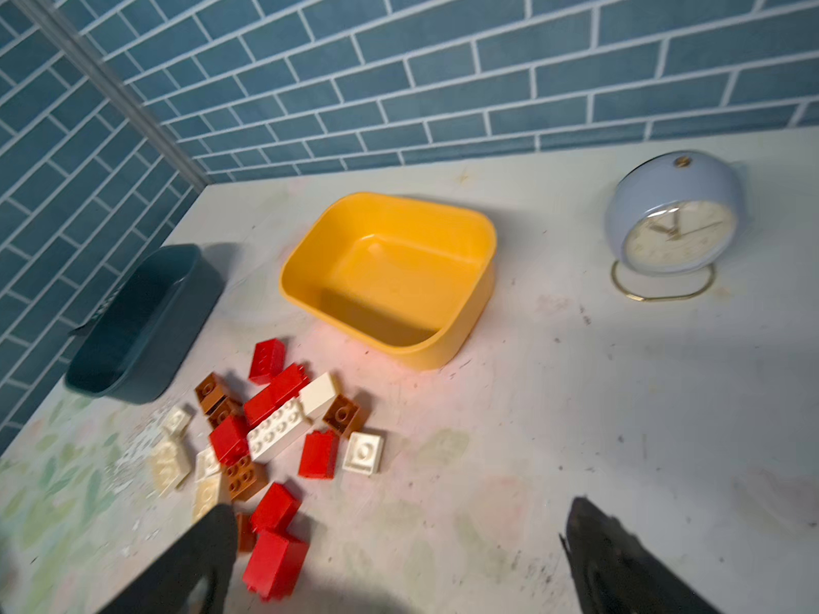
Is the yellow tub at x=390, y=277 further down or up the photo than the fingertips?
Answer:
In the photo, the yellow tub at x=390, y=277 appears further up.
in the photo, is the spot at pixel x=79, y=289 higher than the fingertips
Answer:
Yes.
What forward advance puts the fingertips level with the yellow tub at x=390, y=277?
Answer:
Estimated 36.1 cm.
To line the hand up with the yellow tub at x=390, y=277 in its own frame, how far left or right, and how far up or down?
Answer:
Move the gripper 0.2 cm left and 7.1 cm down.
